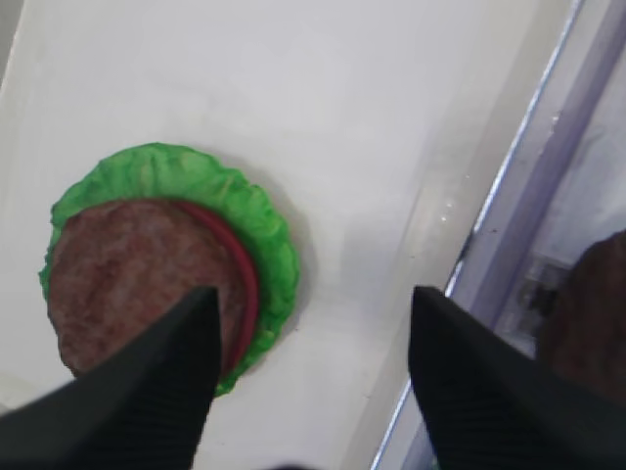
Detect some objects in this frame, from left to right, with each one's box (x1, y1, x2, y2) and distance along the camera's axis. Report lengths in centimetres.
green lettuce leaf: [39, 143, 299, 396], 21.3 cm
brown burger patty: [48, 200, 246, 374], 19.0 cm
red tomato slice: [175, 201, 259, 374], 20.1 cm
brown burger patty: [537, 232, 626, 404], 17.5 cm

